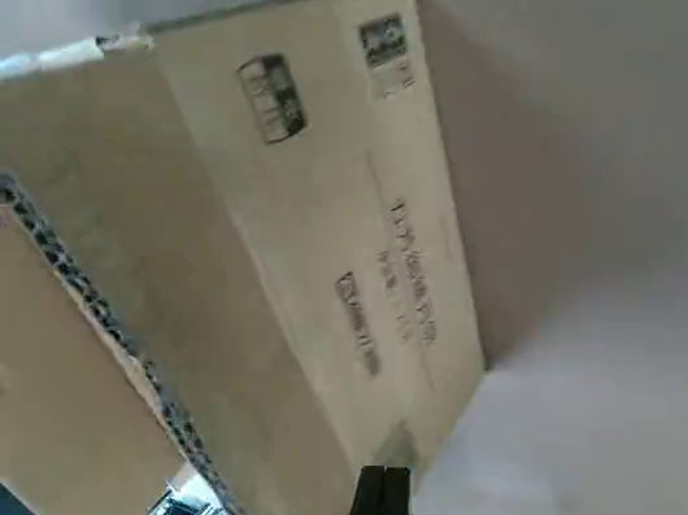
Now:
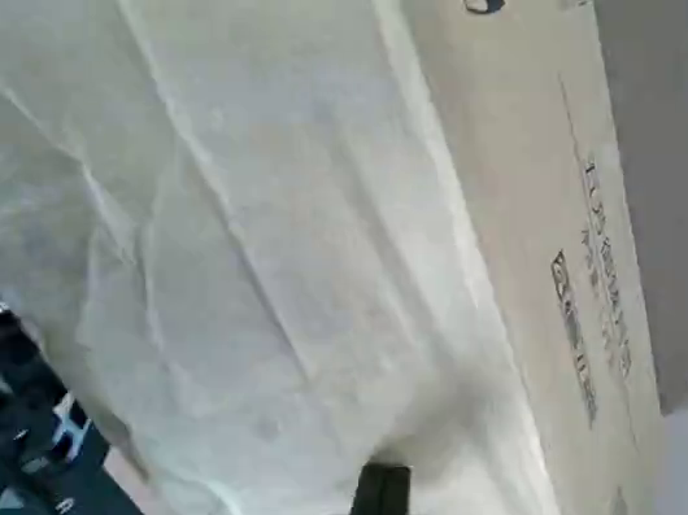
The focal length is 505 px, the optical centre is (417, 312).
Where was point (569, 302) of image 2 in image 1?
[355, 303]
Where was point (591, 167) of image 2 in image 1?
[399, 206]
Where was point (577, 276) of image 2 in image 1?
[368, 285]
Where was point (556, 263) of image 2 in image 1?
[343, 280]
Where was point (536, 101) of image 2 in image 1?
[333, 178]
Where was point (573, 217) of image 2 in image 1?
[369, 245]
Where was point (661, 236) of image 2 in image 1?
[477, 245]
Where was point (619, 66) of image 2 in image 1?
[444, 123]
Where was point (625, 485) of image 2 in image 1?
[414, 417]
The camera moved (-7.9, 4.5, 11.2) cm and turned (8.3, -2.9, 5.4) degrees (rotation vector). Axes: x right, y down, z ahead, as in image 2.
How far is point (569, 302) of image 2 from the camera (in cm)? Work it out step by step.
In image 1: (355, 303)
Lens distortion: small
Corrected for the turn = (355, 303) rotated by (-8.3, 2.9, -5.4) degrees = (383, 381)
Parallax in x = 383 − 569 = -186 px
Pixels from centre = 383 − 417 = -34 px
Depth = (focal length × move right − pixels from centre × move ahead) / parallax = (505 × (-7.9) − (-34) × 11.2) / (-186) = (-3989.5 − (-380.8)) / (-186) = -3608.7 / (-186) = 19.4 cm
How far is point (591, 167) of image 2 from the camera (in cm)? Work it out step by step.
In image 1: (399, 206)
Lens distortion: small
Corrected for the turn = (399, 206) rotated by (-8.3, 2.9, -5.4) degrees = (418, 282)
Parallax in x = 418 − 591 = -173 px
Pixels from centre = 418 − 417 = 1 px
Depth = (focal length × move right − pixels from centre × move ahead) / parallax = (505 × (-7.9) − 1 × 11.2) / (-173) = (-3989.5 − 11.2) / (-173) = -4000.7 / (-173) = 23.1 cm
